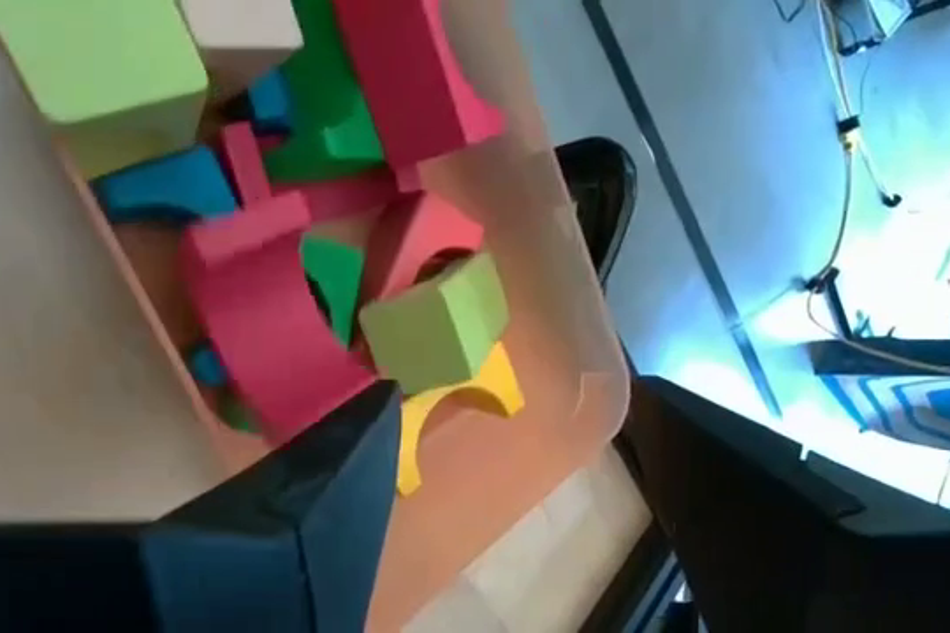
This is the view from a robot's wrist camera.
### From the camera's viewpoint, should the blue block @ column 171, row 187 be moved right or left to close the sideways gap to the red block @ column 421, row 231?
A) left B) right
B

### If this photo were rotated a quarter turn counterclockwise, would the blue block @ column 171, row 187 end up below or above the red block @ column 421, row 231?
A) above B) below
B

